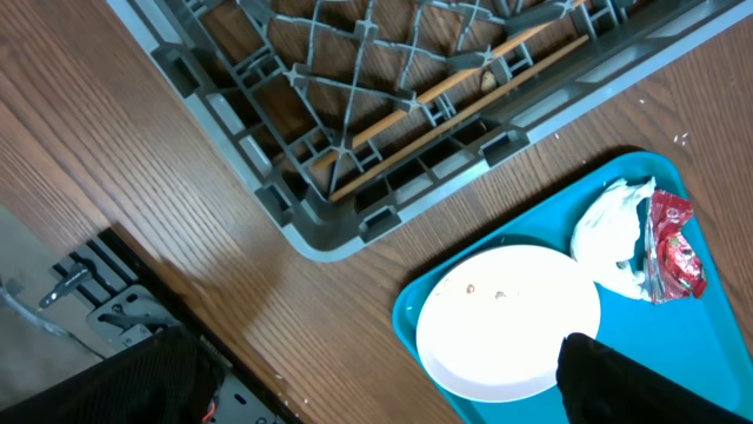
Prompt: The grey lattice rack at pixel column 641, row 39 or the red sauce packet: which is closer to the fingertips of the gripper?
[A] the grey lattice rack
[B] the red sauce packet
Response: [A] the grey lattice rack

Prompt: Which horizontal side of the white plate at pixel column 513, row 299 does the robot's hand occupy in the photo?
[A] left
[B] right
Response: [A] left

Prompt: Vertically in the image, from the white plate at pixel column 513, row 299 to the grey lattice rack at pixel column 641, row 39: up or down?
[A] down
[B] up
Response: [B] up

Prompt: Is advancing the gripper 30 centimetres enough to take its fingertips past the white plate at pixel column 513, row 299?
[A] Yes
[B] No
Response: [A] Yes

